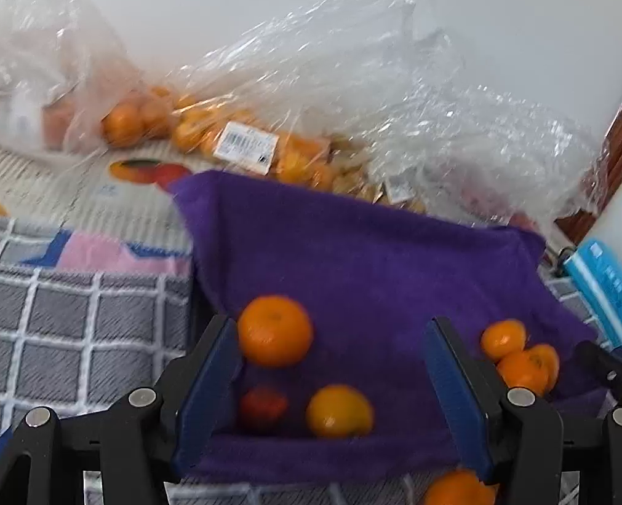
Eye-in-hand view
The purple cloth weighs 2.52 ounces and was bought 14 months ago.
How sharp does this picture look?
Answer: Somewhat soft and blurry
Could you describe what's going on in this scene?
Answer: Two dark gripper fingers with blue inner pads reach over a purple cloth with several orange fruits and a smaller reddish one on it. Behind the cloth are clear plastic bags, some holding more orange fruit, against a pale wall. A grey fabric with a white grid pattern lies underneath.
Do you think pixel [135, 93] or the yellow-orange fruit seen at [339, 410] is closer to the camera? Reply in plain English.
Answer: Of pixel [135, 93] and the yellow-orange fruit seen at [339, 410], the one in front from the camera's view is the yellow-orange fruit seen at [339, 410].
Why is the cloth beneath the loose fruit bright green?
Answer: It's actually purple.
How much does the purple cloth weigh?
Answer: The purple cloth weighs 2.52 ounces.
